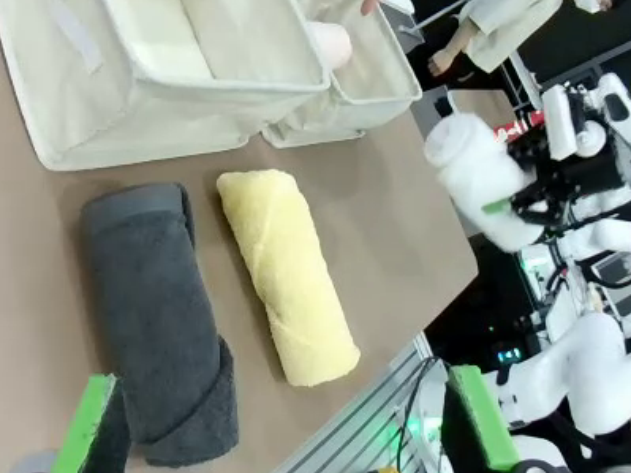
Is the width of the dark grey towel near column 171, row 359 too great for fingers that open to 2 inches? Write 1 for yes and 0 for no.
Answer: 1
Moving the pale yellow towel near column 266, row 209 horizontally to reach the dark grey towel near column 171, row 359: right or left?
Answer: left
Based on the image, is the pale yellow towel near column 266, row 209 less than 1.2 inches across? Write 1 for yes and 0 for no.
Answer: 0
